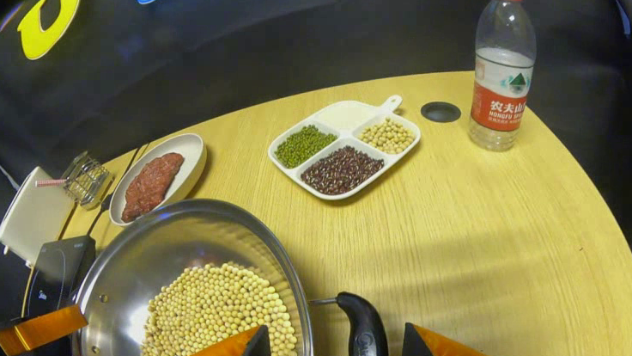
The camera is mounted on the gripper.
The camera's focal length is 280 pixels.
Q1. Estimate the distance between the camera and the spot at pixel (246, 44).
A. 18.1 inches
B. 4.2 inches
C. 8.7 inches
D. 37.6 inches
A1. A

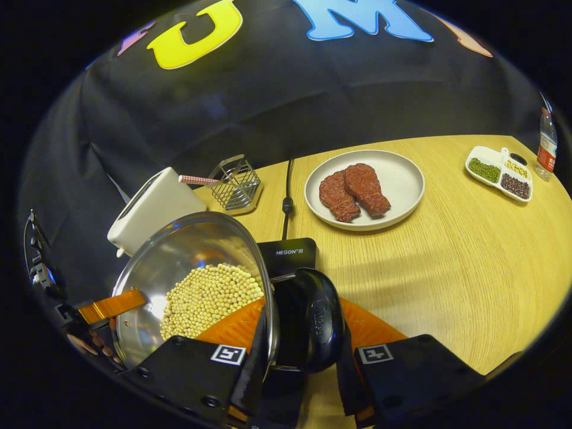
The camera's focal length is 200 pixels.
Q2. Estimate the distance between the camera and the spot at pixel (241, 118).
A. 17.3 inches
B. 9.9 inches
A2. A

